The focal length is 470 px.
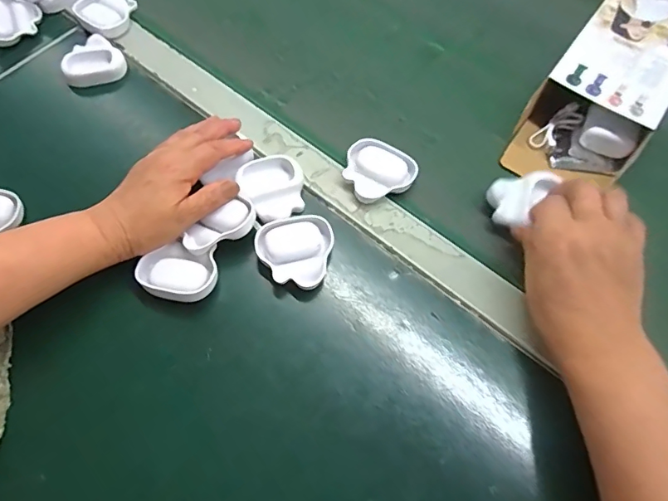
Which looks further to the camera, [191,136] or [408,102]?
[408,102]

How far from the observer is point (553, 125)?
45.8cm

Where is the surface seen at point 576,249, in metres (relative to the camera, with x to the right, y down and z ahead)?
(0.160, -0.001, 0.324)

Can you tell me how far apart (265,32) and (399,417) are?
426 millimetres

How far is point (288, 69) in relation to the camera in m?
0.493

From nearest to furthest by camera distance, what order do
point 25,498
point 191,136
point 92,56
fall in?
point 25,498 < point 191,136 < point 92,56

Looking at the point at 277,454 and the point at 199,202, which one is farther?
the point at 199,202

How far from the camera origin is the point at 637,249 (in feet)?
1.112

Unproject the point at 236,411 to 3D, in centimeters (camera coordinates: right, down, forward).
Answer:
(-7.2, 11.8, 33.8)

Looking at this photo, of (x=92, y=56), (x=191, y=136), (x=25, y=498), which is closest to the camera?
(x=25, y=498)

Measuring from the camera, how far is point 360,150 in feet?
1.426

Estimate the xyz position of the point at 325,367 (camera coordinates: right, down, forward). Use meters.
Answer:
(-0.007, 0.088, 0.353)

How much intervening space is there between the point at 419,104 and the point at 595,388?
0.295 meters

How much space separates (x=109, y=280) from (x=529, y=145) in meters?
0.392

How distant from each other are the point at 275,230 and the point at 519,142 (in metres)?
0.249

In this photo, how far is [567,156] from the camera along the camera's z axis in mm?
446

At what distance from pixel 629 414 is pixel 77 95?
53.3 centimetres

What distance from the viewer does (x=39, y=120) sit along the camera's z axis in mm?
443

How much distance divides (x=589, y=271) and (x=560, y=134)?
0.636 ft

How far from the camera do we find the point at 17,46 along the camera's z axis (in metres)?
0.471

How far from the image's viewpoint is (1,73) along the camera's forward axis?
0.458 metres

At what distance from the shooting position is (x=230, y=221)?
1.248ft

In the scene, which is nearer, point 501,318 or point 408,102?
point 501,318
